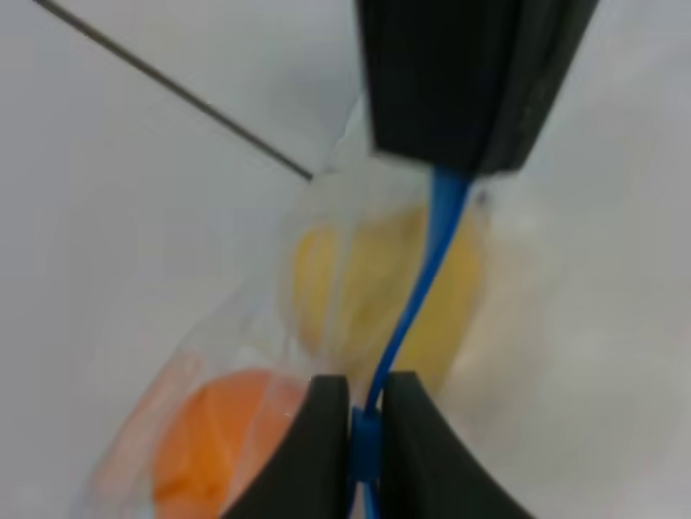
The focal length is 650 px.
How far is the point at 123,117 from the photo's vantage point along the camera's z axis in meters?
0.395

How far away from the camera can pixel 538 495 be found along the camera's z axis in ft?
0.757

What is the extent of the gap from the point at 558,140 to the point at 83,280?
0.864 ft

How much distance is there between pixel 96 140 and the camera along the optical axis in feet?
1.284

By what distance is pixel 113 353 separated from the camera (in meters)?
0.365

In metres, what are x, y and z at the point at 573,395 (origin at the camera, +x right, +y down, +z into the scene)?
(0.082, 0.050, 0.236)

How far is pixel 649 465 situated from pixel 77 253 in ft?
1.006

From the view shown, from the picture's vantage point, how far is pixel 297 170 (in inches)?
15.72

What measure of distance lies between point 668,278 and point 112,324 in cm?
28.1

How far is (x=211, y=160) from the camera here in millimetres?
398

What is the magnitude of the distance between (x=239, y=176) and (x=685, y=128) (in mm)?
245

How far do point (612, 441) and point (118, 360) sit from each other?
25.8 centimetres

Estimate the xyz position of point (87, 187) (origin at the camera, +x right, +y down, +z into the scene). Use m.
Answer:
(-0.149, -0.040, 0.385)

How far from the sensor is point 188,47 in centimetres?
39.8

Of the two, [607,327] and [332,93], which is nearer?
[607,327]

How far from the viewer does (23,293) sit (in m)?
0.370

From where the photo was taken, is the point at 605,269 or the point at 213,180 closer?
the point at 605,269

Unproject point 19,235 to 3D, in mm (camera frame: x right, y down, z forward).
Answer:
(-184, -12, 377)

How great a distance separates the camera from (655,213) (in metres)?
0.237

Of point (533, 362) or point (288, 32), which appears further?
point (288, 32)

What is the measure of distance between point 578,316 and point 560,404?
0.033 meters
